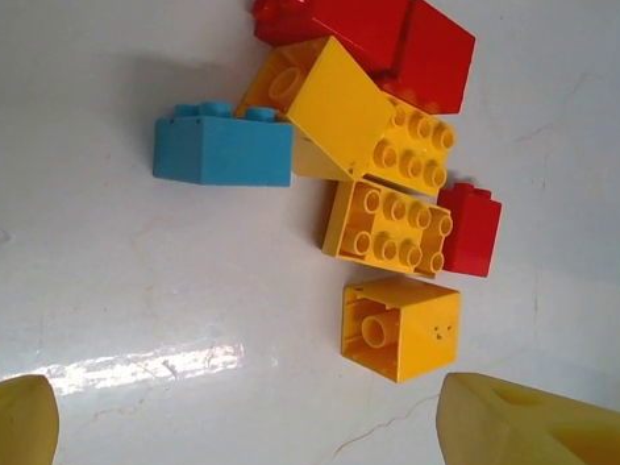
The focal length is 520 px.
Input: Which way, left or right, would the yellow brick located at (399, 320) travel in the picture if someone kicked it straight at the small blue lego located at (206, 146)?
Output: left
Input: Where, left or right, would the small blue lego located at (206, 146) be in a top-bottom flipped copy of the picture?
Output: left
